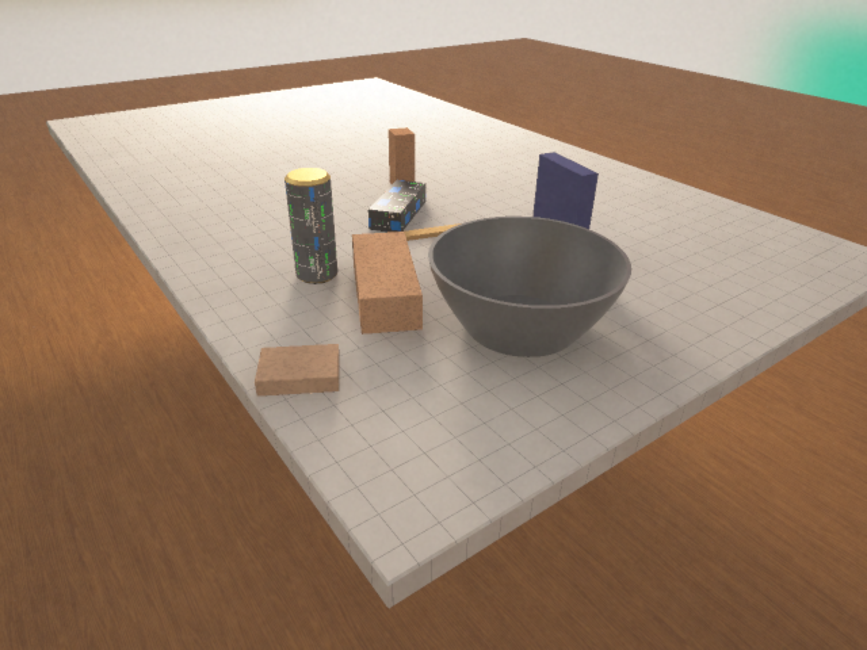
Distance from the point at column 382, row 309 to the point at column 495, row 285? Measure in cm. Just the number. 15.5
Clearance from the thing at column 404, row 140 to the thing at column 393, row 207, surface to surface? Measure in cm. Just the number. 3.6
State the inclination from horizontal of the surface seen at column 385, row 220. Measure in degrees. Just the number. 90
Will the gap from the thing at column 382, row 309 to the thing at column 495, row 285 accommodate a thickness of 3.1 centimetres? no
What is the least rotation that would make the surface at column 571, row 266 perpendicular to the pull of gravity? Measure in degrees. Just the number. 62
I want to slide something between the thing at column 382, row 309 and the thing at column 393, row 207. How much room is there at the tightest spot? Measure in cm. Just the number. 9.1
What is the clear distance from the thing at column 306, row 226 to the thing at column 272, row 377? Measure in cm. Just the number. 15.7
